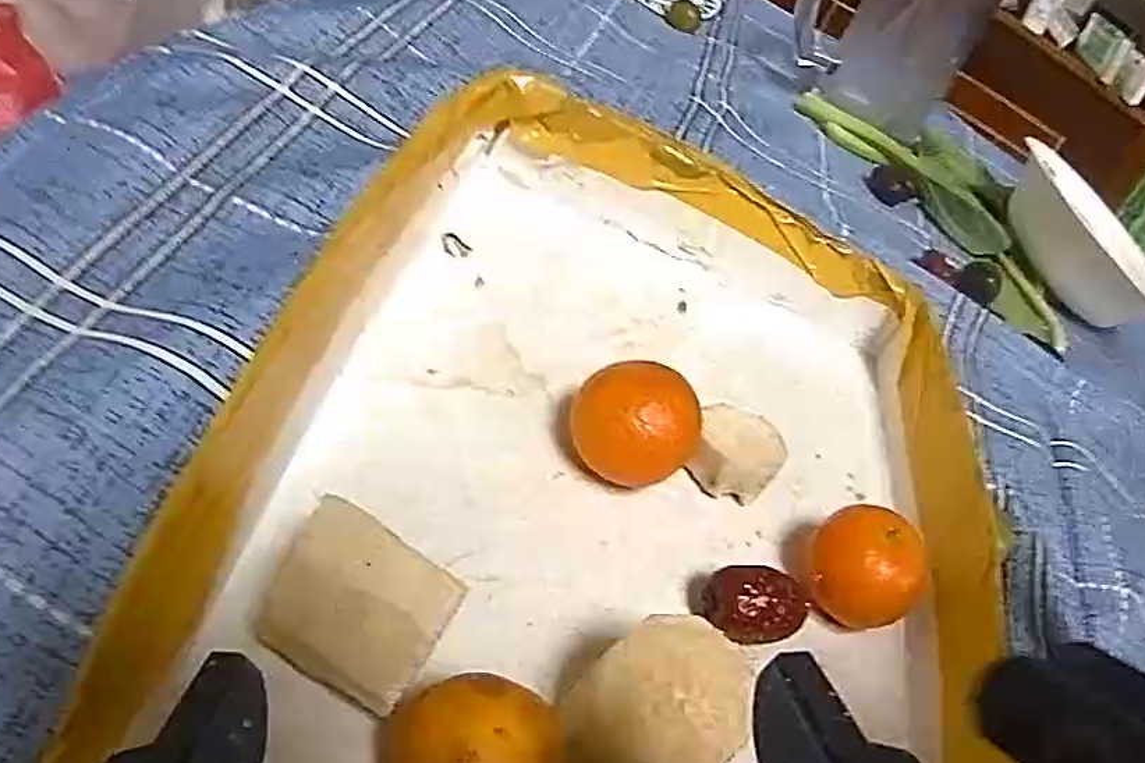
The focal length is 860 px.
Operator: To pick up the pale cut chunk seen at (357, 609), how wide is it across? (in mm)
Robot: 32 mm
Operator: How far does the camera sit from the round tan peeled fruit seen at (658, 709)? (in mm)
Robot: 160 mm
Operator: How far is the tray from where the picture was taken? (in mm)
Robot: 292 mm
